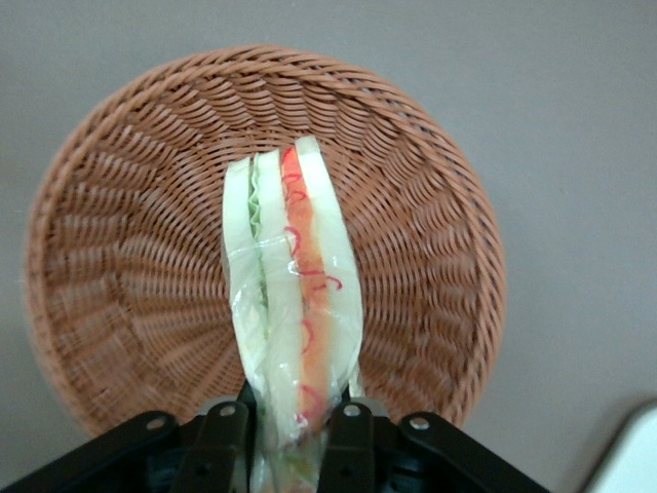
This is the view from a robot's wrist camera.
Q1. is the spot at pixel (516, 451) more distant from the lens than the spot at pixel (452, 418)
Answer in JSON.
A1. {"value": true}

Q2. From where this photo was taken, how far away is the spot at pixel (164, 399) in inches? Answer in JSON.
A2. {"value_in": 11.4}

Q3. Which sits further from the lens, the spot at pixel (340, 461) or the spot at pixel (244, 255)? Answer in JSON.
A3. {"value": "spot at pixel (244, 255)"}

